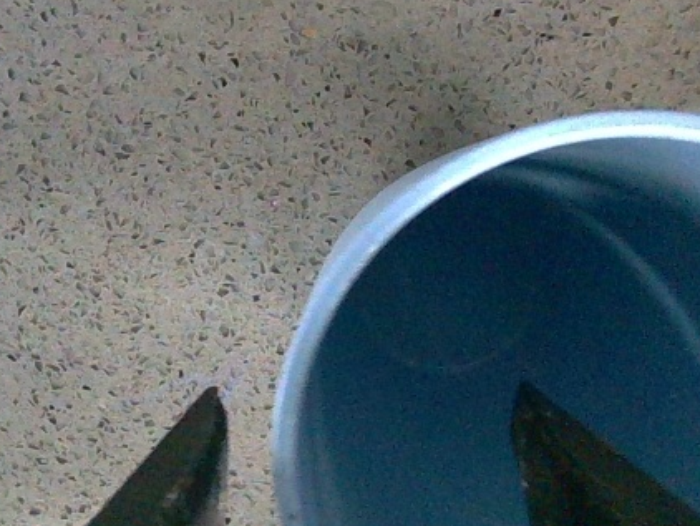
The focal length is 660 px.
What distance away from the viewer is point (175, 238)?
18.0cm

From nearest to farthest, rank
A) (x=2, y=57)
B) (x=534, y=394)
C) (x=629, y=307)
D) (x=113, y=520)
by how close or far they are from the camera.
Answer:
1. (x=113, y=520)
2. (x=534, y=394)
3. (x=629, y=307)
4. (x=2, y=57)

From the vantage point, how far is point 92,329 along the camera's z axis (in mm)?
180

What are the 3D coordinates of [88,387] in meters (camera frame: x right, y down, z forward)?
(-0.074, 0.035, 0.182)

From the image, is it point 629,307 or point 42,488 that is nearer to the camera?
point 629,307

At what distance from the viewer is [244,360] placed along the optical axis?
0.185 m

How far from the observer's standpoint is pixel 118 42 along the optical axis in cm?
17.4

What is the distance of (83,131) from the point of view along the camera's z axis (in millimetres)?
175

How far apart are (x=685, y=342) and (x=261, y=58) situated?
122 mm

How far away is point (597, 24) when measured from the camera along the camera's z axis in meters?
0.183

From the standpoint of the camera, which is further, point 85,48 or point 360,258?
point 85,48

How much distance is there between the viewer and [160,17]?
174 millimetres

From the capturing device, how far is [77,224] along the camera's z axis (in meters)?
0.177

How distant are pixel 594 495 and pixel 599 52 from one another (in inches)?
5.50

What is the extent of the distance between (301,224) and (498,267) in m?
0.054

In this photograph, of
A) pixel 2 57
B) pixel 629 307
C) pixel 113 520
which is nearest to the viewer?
pixel 113 520

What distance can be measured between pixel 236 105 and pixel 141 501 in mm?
128

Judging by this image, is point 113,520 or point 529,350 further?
point 529,350

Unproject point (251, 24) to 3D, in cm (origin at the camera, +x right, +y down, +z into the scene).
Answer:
(-2.7, -6.4, 17.7)

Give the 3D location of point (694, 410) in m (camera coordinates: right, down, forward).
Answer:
(0.063, 0.027, 0.125)

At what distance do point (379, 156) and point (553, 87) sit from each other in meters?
0.050

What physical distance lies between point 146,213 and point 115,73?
38 millimetres

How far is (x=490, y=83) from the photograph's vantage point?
18.2 cm
